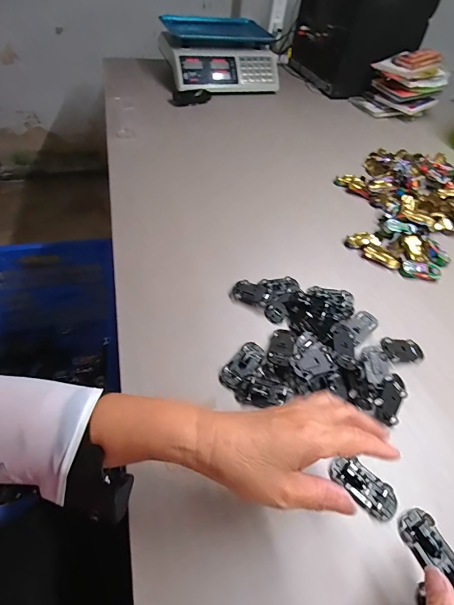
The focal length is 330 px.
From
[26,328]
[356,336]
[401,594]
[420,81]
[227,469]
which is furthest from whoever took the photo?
[26,328]

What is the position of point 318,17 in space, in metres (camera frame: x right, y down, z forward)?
(0.305, -0.949, 0.983)

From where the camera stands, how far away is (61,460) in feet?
0.851

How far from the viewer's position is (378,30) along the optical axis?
884 millimetres

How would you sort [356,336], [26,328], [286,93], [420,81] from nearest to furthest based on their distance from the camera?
[356,336] < [420,81] < [286,93] < [26,328]

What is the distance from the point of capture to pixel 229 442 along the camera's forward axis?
25.2 cm

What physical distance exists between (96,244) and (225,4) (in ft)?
4.296

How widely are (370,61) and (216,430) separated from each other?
3.867 ft

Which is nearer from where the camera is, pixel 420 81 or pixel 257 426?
pixel 257 426

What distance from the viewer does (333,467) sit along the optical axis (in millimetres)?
362

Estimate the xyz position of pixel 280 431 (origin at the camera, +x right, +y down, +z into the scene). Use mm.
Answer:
(40, 94, 257)

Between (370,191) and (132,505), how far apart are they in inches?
26.39

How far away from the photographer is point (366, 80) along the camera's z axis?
97.6 cm

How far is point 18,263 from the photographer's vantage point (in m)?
0.994

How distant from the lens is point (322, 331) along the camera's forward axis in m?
0.443

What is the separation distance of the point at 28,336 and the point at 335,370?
114.4 cm

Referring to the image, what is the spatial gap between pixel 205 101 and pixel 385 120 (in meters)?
0.561

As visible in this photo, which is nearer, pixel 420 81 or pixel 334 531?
pixel 334 531

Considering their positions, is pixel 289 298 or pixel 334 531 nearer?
pixel 334 531

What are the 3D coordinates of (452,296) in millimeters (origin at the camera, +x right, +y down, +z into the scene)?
(366, -12, 530)

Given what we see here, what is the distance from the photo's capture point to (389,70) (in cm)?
87.1

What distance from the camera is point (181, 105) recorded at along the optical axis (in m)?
0.873

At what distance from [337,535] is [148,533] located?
175 millimetres
